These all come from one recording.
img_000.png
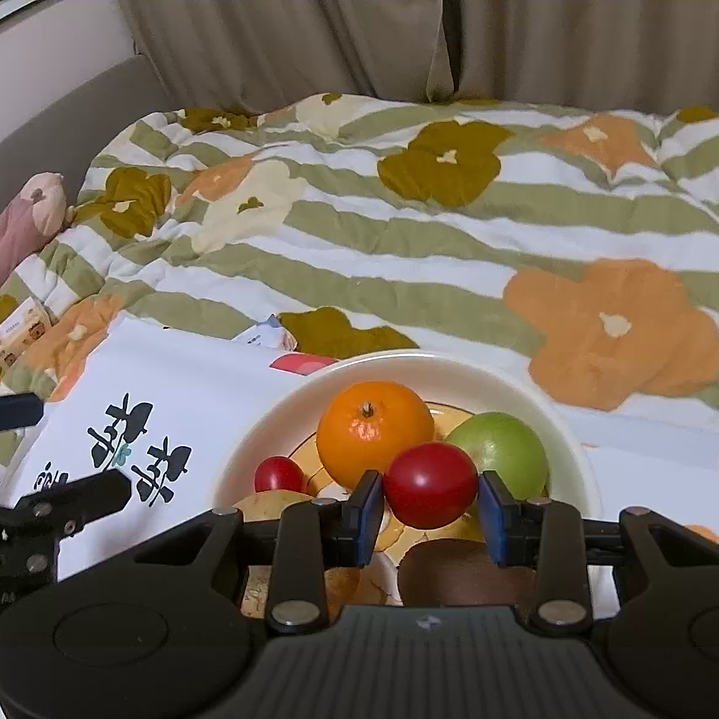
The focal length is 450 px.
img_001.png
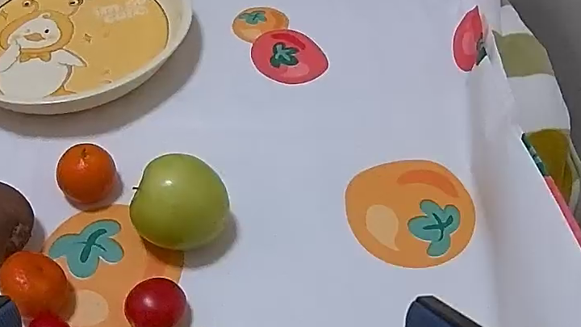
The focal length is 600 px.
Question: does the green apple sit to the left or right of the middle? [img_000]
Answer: Right

